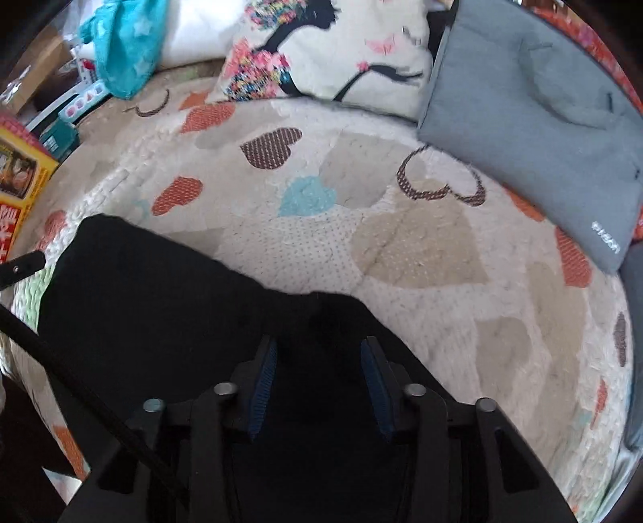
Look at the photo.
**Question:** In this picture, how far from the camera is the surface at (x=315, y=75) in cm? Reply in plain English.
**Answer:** Roughly 25.6 cm.

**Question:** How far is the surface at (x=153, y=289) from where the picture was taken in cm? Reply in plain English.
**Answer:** I'd estimate 15.3 cm.

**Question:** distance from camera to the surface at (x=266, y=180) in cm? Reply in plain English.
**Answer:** About 24.1 cm.

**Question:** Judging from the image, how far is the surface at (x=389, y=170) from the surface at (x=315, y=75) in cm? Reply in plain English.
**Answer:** Somewhere around 18.1 cm.

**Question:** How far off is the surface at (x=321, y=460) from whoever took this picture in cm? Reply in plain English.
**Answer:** Estimated at 10.4 cm.

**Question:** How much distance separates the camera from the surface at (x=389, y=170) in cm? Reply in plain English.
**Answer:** That's 23.9 cm.

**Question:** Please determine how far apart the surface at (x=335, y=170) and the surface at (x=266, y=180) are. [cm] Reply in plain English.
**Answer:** Just about 7.3 cm.

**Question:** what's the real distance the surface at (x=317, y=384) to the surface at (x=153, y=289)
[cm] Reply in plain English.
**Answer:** They're about 13.4 cm apart.

